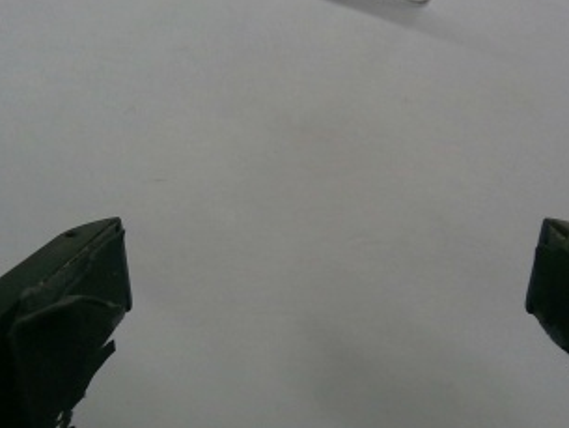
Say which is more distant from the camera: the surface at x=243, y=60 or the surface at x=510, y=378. The surface at x=243, y=60
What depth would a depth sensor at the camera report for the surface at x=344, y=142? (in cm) 19.6 centimetres
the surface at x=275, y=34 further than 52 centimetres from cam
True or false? False
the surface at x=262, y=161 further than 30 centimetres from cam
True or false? False
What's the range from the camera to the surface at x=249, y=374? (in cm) 15.0 centimetres
